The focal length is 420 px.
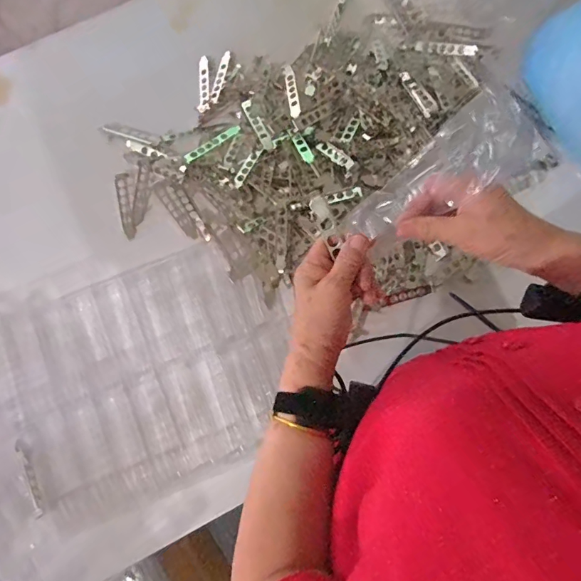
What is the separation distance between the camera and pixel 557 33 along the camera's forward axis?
0.691 metres

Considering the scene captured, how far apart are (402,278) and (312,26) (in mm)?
568

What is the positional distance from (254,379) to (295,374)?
0.950 ft

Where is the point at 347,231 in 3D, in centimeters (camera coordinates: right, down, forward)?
(6.0, -6.2, 43.5)

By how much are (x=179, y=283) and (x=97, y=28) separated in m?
0.600

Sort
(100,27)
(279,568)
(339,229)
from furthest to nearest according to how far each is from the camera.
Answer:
1. (100,27)
2. (339,229)
3. (279,568)

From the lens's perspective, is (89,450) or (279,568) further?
(89,450)

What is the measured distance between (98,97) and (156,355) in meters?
0.633

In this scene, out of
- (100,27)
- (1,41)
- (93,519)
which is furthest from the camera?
(1,41)

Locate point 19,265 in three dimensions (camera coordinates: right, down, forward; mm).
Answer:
(-477, -43, 734)

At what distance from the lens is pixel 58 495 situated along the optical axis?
2.128ft

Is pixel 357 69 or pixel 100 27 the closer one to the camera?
pixel 357 69

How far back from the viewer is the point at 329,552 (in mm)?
357

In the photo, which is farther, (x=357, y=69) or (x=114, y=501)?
(x=357, y=69)

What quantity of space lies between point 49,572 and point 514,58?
1159mm

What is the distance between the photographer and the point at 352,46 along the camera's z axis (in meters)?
0.786

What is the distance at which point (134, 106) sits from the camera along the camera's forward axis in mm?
970

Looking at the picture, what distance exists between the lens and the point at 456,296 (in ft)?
2.200

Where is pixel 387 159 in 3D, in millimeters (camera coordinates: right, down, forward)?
(171, -230, 731)

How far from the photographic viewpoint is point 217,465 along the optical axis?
648mm

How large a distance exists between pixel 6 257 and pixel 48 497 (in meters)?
0.410

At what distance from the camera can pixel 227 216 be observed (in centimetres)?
71.9

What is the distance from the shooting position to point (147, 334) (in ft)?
2.267
